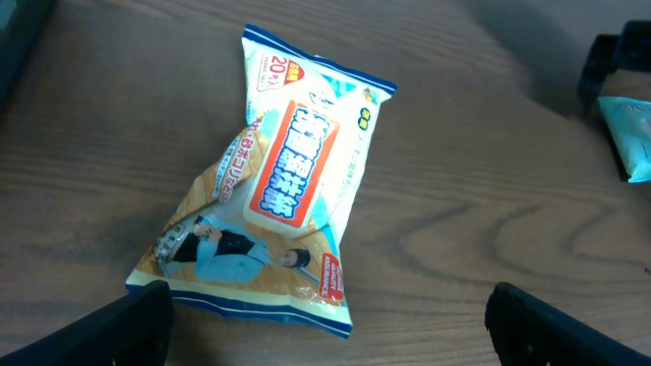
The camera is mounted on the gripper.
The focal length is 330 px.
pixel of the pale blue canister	Can't see any pale blue canister
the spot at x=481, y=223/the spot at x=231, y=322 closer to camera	The spot at x=231, y=322
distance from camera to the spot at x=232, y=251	8.0 inches
